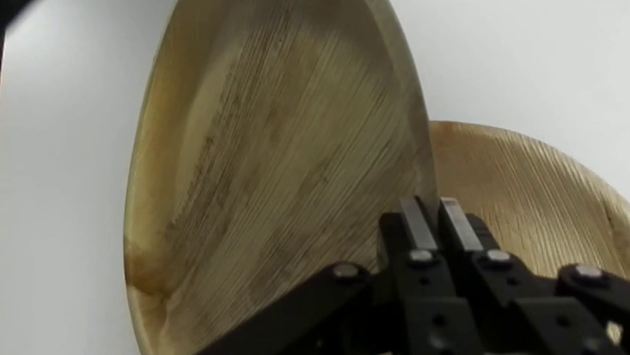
Judging from the image, how far is the tilted plate seen at (x=286, y=124) from point (x=616, y=126) (inches)? -> The straight-line distance between the tilted plate seen at (x=286, y=124) and point (x=616, y=126) is 7.0 in.
Judging from the image, how far is point (x=406, y=268) from point (x=72, y=209) (inches)? -> The straight-line distance between point (x=406, y=268) and point (x=72, y=209) is 17.4 in.
Judging from the image, how far is point (x=354, y=130) from point (x=583, y=336) (inches)? -> The straight-line distance between point (x=354, y=130) and point (x=583, y=336) is 5.2 in.
